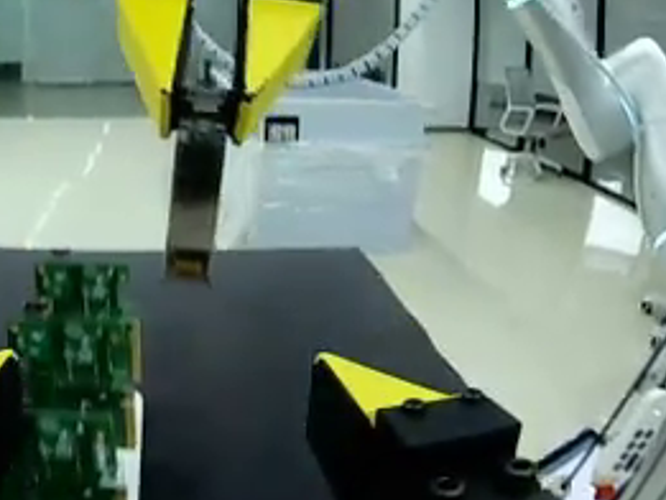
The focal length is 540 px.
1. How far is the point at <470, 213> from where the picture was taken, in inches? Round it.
143 in
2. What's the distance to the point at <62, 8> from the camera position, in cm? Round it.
466 cm
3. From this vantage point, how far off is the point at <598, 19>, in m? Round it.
3.99 m
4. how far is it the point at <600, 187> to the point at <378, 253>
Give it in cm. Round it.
314 cm
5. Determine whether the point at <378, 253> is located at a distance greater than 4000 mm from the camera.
no
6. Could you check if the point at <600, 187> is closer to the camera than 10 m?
yes
